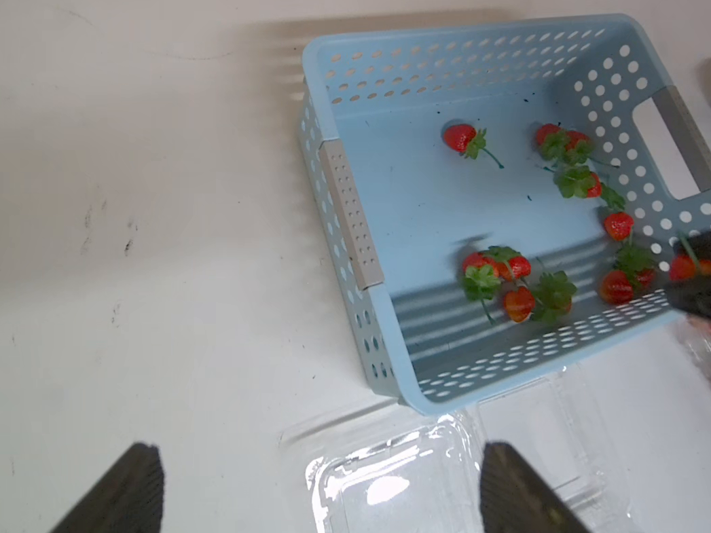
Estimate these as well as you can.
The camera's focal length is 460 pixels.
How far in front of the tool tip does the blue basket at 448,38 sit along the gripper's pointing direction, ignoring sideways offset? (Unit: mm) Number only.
272
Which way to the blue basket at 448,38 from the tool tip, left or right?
right
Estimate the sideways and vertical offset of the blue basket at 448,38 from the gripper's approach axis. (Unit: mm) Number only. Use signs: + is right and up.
(88, 42)
